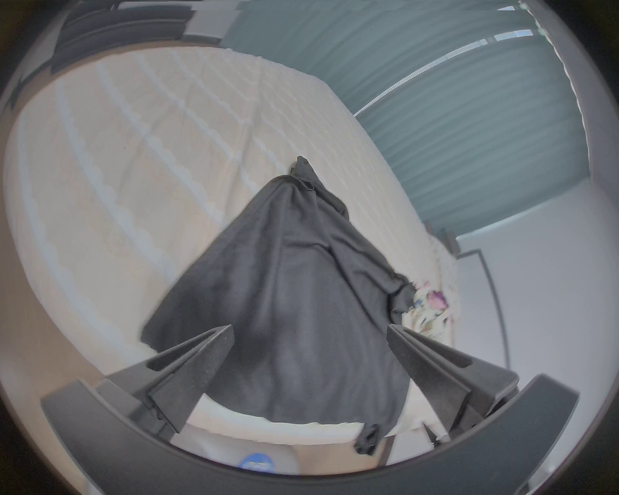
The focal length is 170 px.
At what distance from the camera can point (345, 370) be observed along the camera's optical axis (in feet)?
0.666

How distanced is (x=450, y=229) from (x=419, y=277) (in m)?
1.539

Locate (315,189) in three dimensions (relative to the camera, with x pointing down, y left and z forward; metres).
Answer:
(-0.096, -0.011, 0.270)

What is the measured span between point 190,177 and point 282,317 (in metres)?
0.182

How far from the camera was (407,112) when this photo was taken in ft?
3.308

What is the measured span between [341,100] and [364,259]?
1.505m

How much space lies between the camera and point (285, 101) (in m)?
0.355

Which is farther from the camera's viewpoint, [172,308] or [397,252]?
[397,252]

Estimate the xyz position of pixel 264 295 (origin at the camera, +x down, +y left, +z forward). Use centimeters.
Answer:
(4.8, 4.4, 16.1)

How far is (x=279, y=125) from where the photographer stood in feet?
0.971

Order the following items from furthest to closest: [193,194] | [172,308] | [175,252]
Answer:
[193,194] → [175,252] → [172,308]

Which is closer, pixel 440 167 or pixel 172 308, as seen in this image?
pixel 172 308

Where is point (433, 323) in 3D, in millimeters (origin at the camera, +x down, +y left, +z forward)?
(241, -394, 424)

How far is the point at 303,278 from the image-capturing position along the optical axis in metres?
0.210

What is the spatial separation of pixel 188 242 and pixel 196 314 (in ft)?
0.215

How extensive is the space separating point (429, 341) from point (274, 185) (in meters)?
0.233

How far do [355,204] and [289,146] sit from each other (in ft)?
0.686

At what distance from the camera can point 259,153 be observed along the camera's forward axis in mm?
233

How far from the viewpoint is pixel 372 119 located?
1.157 metres

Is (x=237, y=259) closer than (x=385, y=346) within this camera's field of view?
Yes

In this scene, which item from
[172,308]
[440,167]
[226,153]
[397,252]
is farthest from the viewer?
[440,167]

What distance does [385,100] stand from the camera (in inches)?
39.62

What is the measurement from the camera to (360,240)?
0.320 m
